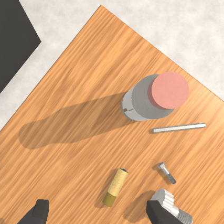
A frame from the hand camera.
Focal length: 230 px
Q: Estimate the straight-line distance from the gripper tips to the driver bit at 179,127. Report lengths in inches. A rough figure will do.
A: The driver bit at 179,127 lies roughly 7 in from the fingertips.
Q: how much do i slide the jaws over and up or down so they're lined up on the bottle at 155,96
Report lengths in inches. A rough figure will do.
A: The planar move that aligns the end effector with the bottle at 155,96 is 2 in right and 3 in up.
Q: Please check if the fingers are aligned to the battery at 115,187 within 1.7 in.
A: no
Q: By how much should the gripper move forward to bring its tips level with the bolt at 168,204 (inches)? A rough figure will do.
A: The along-axis distance from the fingertips to the bolt at 168,204 works out to 4 in.
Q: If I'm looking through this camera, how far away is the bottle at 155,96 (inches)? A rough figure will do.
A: Measured from the camera, the bottle at 155,96 is 7 in away.
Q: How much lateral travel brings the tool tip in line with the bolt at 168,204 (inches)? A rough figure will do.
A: The left/right gap between the gripper fingers and the bolt at 168,204 measures 4 in right.
